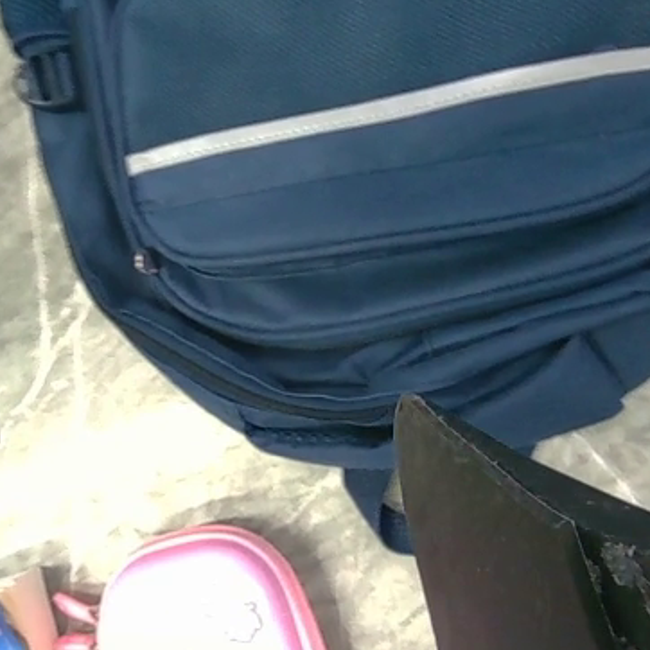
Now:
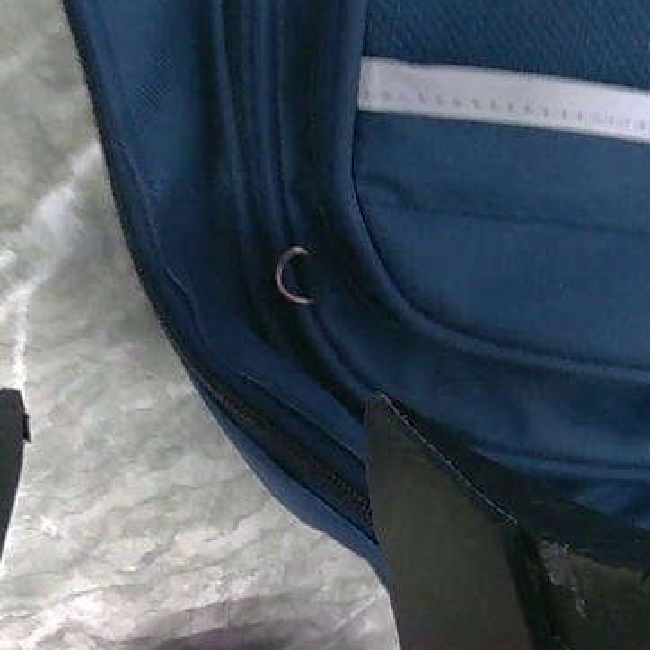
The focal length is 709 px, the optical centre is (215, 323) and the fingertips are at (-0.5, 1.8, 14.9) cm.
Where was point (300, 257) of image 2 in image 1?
[148, 251]
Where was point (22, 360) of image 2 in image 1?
[79, 361]
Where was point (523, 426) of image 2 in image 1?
[282, 312]
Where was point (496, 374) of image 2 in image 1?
[238, 281]
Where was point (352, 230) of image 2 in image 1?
[139, 228]
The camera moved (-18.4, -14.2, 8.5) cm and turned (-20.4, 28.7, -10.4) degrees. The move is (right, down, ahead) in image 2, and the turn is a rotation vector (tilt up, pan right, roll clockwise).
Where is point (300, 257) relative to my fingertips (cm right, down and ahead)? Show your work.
In image 1: (148, 251)
Lens distortion: small
With the camera's turn undone = (148, 251) rotated by (20.4, -28.7, 10.4) degrees = (-255, -134)
Shift in x = -255 - 300 = -555 px
Pixels from centre = -255 - 215 = -470 px
Depth = (focal length * move right - pixels from centre * move ahead) / shift = (709 * (-18.4) - (-470) * 8.5) / (-555) = (-13045.6 - (-3995)) / (-555) = -9050.6 / (-555) = 16.3 cm
Right of the camera = (x - centre x) * depth / focal length = (300 - 215) * 16.3 / 709 = 2.0 cm
Down from the camera = (y - centre y) * depth / focal length = (257 - 323) * 16.3 / 709 = -1.5 cm
From the fingertips = (right, down, depth) - fingertips = (2.0, -1.5, 16.3) - (-0.5, 1.8, 14.9) = (2.5, -3.3, 1.4) cm
If I closed now, would that point be between the fingertips? no
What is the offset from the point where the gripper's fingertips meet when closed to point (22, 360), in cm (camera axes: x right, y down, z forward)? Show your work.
In image 1: (79, 361)
Lens distortion: small
With the camera's turn undone = (79, 361) rotated by (20.4, -28.7, 10.4) degrees = (-377, -6)
Shift in x = -377 - 22 = -399 px
Pixels from centre = -377 - 215 = -592 px
Depth = (focal length * move right - pixels from centre * move ahead) / shift = (709 * (-18.4) - (-592) * 8.5) / (-399) = (-13045.6 - (-5032)) / (-399) = -8013.6 / (-399) = 20.1 cm
Right of the camera = (x - centre x) * depth / focal length = (22 - 215) * 20.1 / 709 = -5.5 cm
Down from the camera = (y - centre y) * depth / focal length = (360 - 323) * 20.1 / 709 = 1.0 cm
From the fingertips = (right, down, depth) - fingertips = (-5.5, 1.0, 20.1) - (-0.5, 1.8, 14.9) = (-5.0, -0.8, 5.2) cm
If I closed now, would that point be between the fingertips? no
